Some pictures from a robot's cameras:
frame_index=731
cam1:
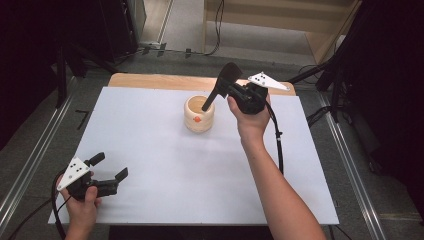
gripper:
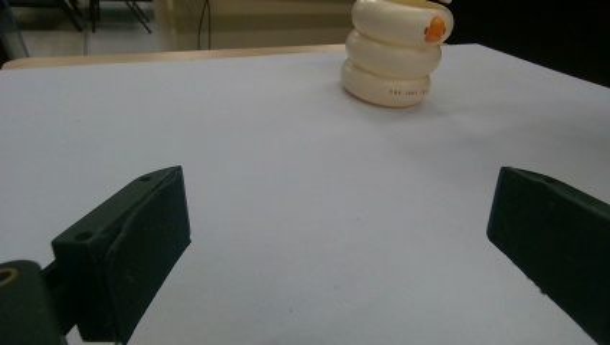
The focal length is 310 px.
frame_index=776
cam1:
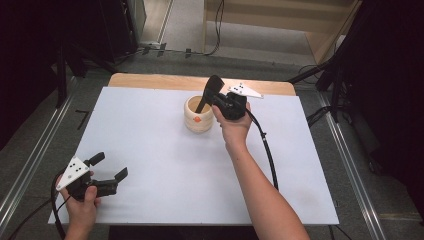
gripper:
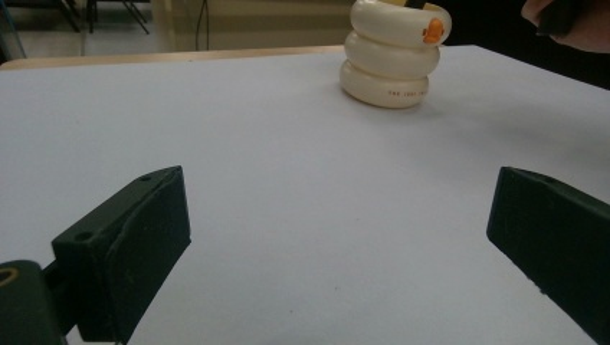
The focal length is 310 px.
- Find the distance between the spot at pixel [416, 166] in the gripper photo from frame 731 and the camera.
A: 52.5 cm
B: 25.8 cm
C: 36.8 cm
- B
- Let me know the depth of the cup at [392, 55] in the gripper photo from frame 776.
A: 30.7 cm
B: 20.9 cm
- A
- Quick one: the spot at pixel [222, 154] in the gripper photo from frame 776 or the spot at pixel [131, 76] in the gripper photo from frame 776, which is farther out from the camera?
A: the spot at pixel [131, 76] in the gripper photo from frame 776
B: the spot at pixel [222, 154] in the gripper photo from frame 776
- A
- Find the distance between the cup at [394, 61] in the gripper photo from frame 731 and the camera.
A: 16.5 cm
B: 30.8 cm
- B
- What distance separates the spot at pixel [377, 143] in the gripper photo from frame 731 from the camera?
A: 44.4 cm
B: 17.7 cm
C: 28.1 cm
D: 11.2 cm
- C
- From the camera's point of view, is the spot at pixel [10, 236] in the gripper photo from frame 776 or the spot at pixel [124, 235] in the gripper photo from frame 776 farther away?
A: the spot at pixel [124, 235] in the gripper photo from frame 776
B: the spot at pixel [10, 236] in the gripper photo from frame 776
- B
